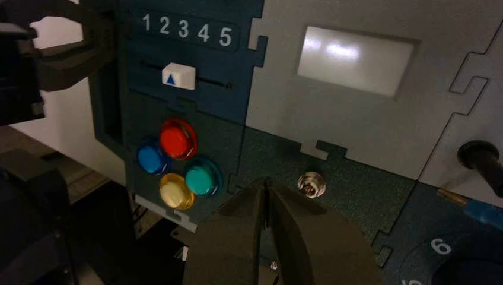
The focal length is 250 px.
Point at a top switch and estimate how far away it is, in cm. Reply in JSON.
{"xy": [312, 184], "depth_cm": 15.0}
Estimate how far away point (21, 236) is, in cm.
24.9
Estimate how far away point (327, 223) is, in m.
0.08
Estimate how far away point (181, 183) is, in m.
0.20
